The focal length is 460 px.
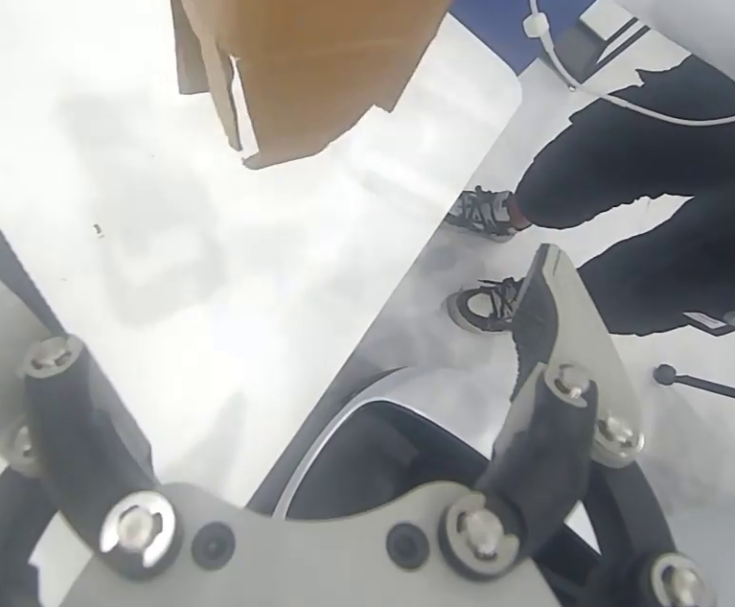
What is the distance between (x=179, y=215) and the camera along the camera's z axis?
0.349m

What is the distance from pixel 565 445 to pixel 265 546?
50 millimetres

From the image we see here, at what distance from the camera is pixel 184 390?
0.321m

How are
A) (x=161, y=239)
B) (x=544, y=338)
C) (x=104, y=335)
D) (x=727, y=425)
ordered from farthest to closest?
(x=727, y=425), (x=161, y=239), (x=104, y=335), (x=544, y=338)

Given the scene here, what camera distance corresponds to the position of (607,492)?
0.288 ft

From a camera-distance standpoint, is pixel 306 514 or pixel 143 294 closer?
pixel 143 294

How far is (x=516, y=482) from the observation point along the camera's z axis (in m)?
0.074

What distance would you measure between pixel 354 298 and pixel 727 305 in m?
0.648

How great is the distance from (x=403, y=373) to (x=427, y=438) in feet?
0.376

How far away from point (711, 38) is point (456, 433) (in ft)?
2.058

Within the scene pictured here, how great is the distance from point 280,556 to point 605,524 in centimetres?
5.7

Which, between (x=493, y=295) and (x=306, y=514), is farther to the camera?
(x=493, y=295)

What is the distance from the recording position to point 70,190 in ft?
1.036

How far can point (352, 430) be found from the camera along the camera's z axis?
814 mm

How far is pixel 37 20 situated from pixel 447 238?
1.143 meters

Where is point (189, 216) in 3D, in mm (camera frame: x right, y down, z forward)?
(-143, -69, 352)

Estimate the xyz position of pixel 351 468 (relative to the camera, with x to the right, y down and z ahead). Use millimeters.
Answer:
(-28, 267, 798)

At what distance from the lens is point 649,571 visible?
0.077 meters

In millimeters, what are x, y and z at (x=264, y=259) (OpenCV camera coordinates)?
(-85, -36, 372)

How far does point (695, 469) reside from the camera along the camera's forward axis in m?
1.531

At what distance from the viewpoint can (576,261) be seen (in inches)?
60.93

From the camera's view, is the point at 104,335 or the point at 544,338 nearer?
the point at 544,338

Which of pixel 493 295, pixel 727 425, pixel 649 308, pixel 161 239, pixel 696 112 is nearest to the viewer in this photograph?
pixel 161 239
